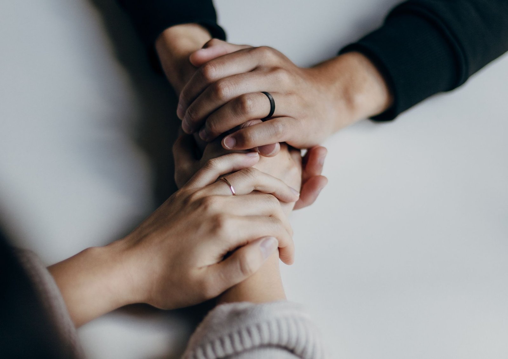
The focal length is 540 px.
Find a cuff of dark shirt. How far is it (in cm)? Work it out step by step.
Position in the image: (409, 59)
Opposite edges: (389, 15), (428, 96)
Size in the image = √((428 − 389)² + (96 − 15)²) = 90 px
Actual size ≈ 8.4 cm
Depth = focal length × actual size ÷ size in the image = 540 × 8.4 ÷ 90 = 50.4 cm
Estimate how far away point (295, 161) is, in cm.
47.9
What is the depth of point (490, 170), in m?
0.48
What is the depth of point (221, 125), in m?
0.43
